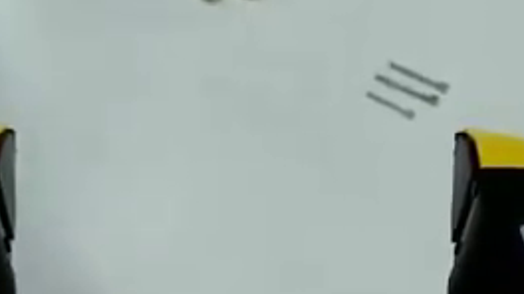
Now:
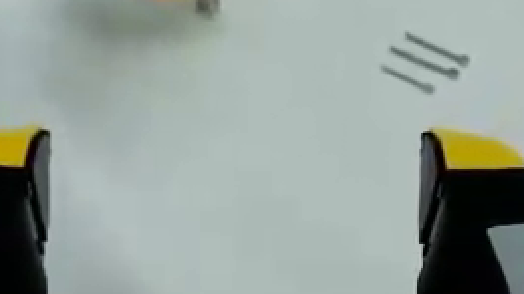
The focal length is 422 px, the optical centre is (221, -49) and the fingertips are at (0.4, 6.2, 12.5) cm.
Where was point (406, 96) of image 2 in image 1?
[389, 121]
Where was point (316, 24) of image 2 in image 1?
[305, 52]
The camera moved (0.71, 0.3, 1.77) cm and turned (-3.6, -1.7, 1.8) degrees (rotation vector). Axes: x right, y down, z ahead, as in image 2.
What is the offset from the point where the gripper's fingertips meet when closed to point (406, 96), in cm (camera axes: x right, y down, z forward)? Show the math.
Same point in image 1: (389, 121)
Lens distortion: too large to triangulate
Depth by eye ≈ 23.3 cm
Right of the camera ≈ 11.4 cm
Down from the camera ≈ 9.0 cm
From the fingertips = (right, down, depth) - fingertips = (11.4, 9.0, 23.3) - (0.4, 6.2, 12.5) = (11.0, 2.8, 10.8) cm
Between the fingers? no
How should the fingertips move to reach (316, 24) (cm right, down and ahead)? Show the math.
Same point in image 1: (305, 52)
Lens distortion: small
With the camera's turn undone = (305, 52) rotated by (3.6, 1.7, -1.8) degrees = (320, 22)
Disparity in x = 320 - 316 = 4 px, too small to triangulate
Depth by eye ≈ 30.4 cm
Right of the camera ≈ 7.0 cm
Down from the camera ≈ 5.4 cm
From the fingertips = (right, down, depth) - fingertips = (7.0, 5.4, 30.4) - (0.4, 6.2, 12.5) = (6.6, -0.8, 17.9) cm
Between the fingers? no
